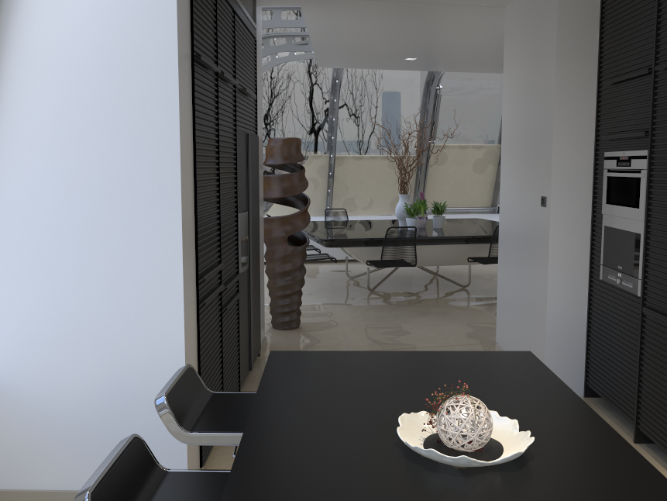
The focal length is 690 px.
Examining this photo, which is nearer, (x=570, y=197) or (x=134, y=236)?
(x=134, y=236)

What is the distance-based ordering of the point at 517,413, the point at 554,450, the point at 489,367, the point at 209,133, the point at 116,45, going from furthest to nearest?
the point at 209,133 → the point at 116,45 → the point at 489,367 → the point at 517,413 → the point at 554,450

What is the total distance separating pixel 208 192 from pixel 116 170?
25.9 inches

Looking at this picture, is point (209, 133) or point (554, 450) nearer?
point (554, 450)

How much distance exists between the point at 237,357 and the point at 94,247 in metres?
1.72

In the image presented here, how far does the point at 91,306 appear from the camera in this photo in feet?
10.2

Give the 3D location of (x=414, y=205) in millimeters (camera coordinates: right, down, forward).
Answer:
(1013, -571, 8641)

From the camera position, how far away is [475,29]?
22.2ft

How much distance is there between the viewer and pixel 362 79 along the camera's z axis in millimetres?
10724

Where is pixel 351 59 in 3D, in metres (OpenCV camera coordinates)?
(0.22, -2.42, 8.66)

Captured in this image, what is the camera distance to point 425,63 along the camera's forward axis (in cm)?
898

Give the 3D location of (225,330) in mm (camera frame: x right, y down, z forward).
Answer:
(-649, 483, 4141)

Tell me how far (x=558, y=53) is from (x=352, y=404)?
10.7ft

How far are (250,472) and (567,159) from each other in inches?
140

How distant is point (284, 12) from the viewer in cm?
755

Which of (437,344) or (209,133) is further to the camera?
(437,344)

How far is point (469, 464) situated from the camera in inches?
63.3

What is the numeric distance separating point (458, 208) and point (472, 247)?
11.9 feet

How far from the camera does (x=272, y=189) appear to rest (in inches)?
251

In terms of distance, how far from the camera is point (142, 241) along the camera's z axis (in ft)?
10.1

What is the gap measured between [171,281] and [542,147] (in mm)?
2845

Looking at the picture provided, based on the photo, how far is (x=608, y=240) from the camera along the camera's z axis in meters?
4.29

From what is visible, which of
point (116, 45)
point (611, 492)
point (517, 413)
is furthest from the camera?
point (116, 45)
